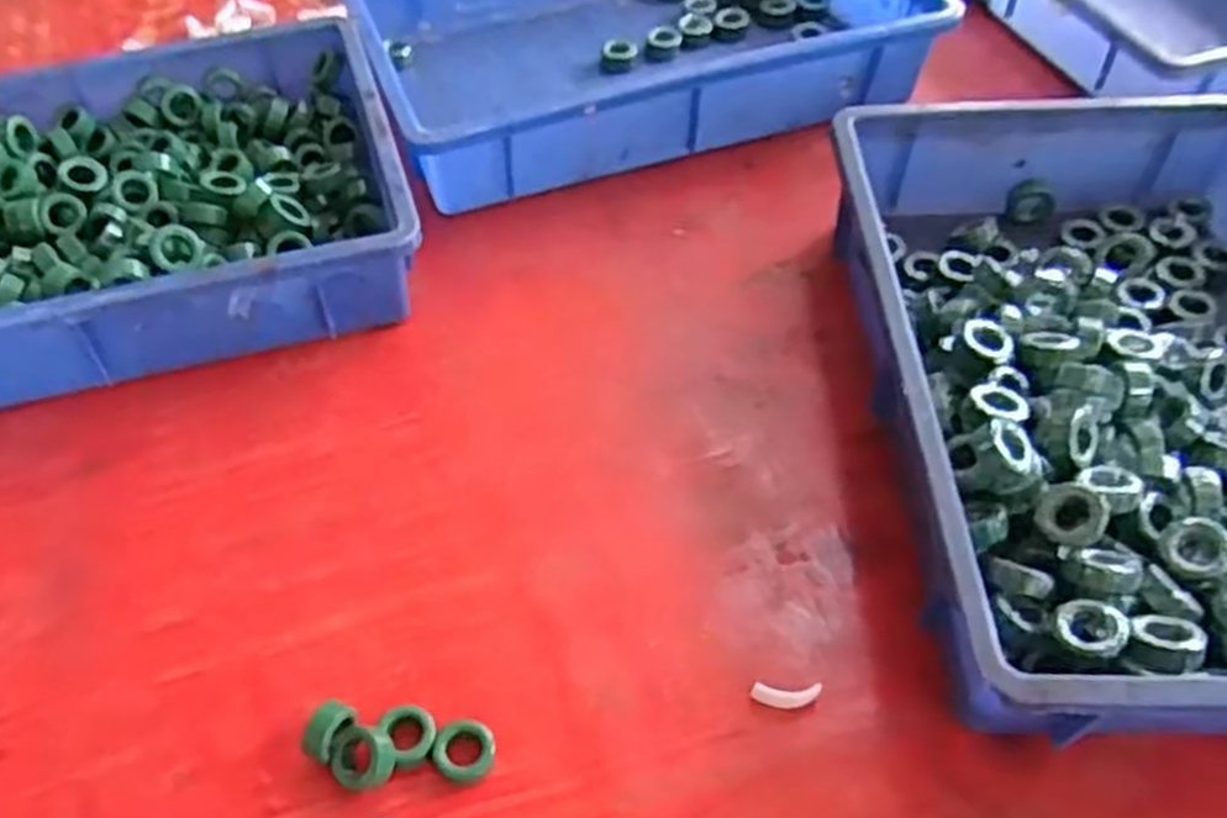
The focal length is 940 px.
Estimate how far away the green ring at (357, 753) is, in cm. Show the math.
Endpoints: (360, 723), (360, 791)
Physical span ~ 3.4 cm
Span in pixels = 791 - 723 = 68 px
Depth = focal length * physical span / span in pixels = 940 * 3.4 / 68 = 47.0 cm
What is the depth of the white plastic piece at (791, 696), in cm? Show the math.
Endpoints: (749, 694), (820, 695)
Physical span ~ 3.7 cm
Span in pixels = sqrt((820 - 749)**2 + (695 - 694)**2) = 71 px
Depth = focal length * physical span / span in pixels = 940 * 3.7 / 71 = 49.0 cm
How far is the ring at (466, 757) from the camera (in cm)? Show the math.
Endpoints: (463, 719), (463, 786)
Physical span ~ 3.3 cm
Span in pixels = 786 - 719 = 67 px
Depth = focal length * physical span / span in pixels = 940 * 3.3 / 67 = 46.3 cm
